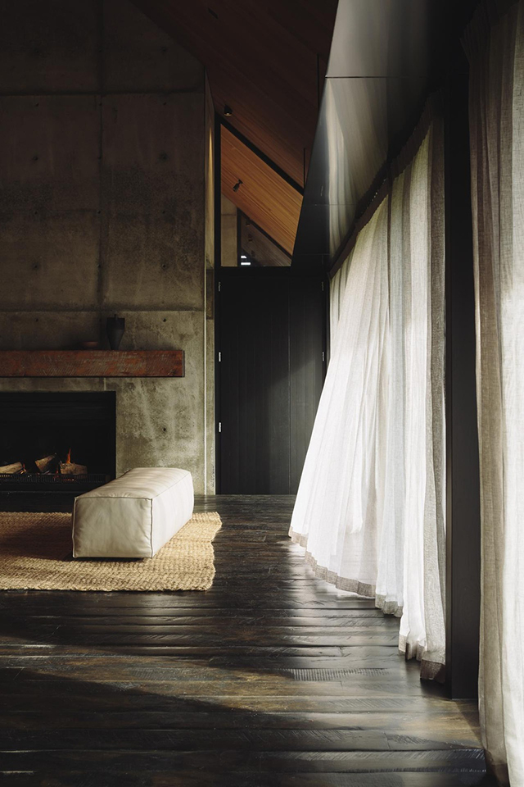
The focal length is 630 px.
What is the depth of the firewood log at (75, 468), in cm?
688.7
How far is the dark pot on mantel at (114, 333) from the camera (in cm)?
646.9
